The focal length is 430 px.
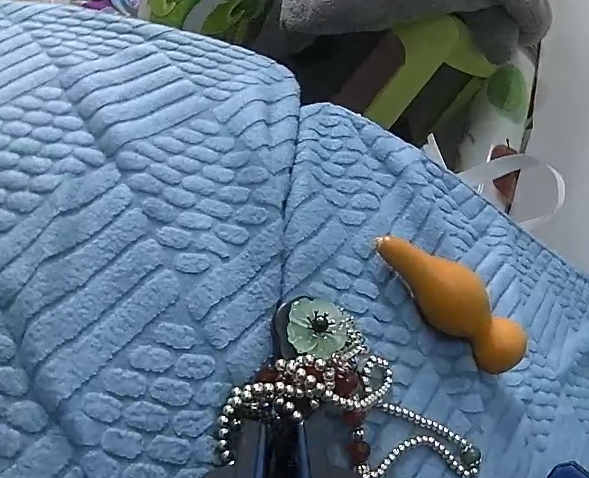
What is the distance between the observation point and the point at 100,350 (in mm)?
116

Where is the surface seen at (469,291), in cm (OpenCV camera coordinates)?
(7.4, 2.0, 17.3)

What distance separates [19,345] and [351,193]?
0.154 m

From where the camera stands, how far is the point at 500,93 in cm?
62.3

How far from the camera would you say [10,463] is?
86 millimetres

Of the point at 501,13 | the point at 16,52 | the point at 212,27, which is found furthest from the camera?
the point at 212,27

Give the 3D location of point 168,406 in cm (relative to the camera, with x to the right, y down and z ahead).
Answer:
(-3.7, 4.8, 11.6)

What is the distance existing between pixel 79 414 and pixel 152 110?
0.133 meters

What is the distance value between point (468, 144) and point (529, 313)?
1.532 feet

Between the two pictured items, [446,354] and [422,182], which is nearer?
[446,354]

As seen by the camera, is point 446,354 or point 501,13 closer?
point 446,354

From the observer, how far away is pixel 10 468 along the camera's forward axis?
8.5 centimetres

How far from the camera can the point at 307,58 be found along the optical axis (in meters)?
0.657

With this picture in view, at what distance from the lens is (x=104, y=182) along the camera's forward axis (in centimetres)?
14.9

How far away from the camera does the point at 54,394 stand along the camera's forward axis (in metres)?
0.102

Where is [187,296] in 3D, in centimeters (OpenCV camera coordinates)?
(-3.5, 1.8, 13.9)

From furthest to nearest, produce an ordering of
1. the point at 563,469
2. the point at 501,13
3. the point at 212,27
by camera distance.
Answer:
the point at 212,27 → the point at 501,13 → the point at 563,469

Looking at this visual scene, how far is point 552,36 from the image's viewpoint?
633 mm

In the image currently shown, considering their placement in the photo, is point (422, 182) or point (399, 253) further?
point (422, 182)

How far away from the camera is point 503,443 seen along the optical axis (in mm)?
170

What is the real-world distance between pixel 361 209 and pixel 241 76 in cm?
9.5

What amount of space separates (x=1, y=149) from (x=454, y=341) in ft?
0.679

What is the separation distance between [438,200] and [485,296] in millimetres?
84
